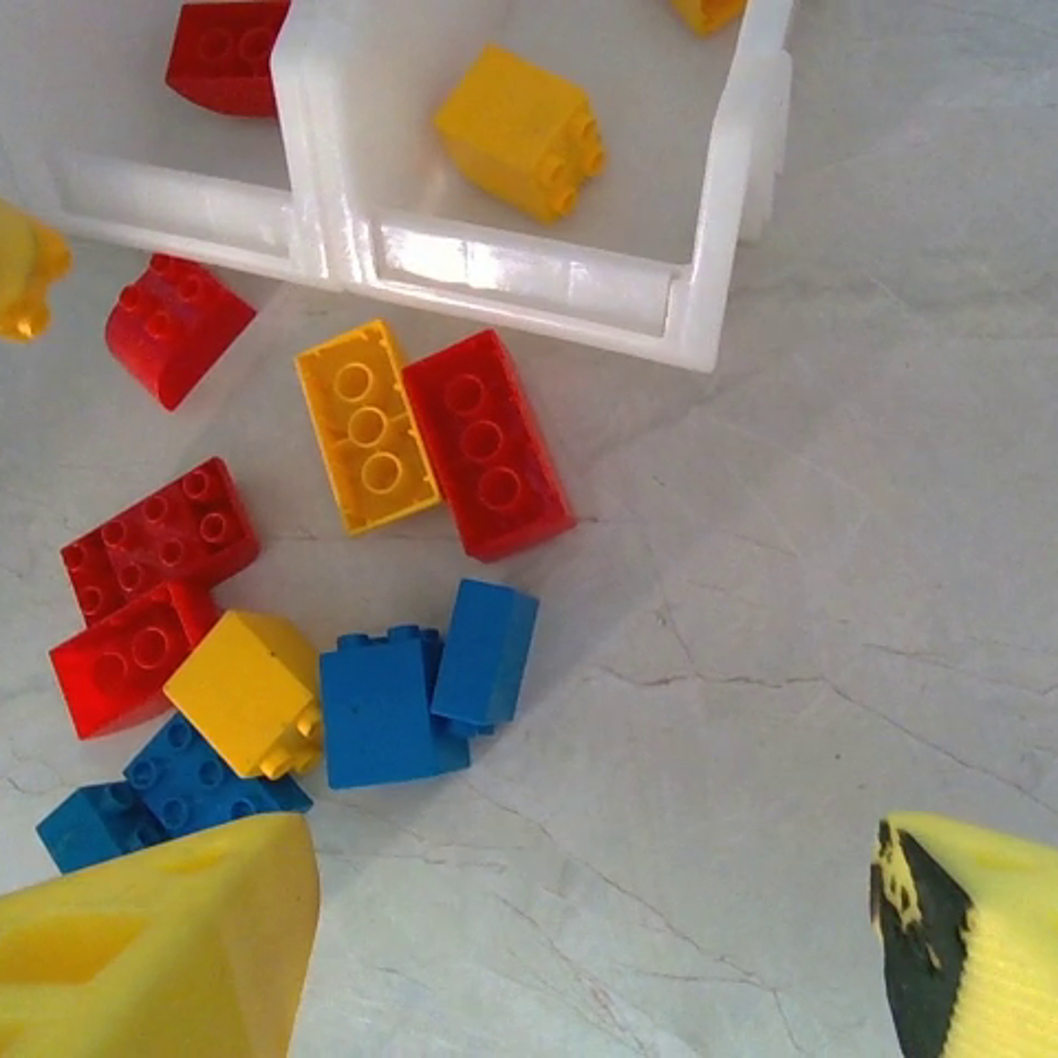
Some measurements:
(1) Looking at the picture, what's the actual width of the yellow lego at column 516, row 126?
A. 4.9 cm
B. 9.1 cm
C. 16.7 cm
Solution: A.
(2) Give the depth of the yellow brick at column 247, row 684 relative to the camera.
A. 16.6 cm
B. 37.9 cm
C. 11.0 cm
D. 25.1 cm
Solution: D.
(3) camera to the blue brick at column 384, row 737 distance pls
A. 52.3 cm
B. 114.2 cm
C. 24.0 cm
D. 11.0 cm
Solution: C.
(4) please estimate depth for the yellow lego at column 516, row 126
A. 6.8 cm
B. 13.3 cm
C. 26.1 cm
D. 3.5 cm
Solution: C.
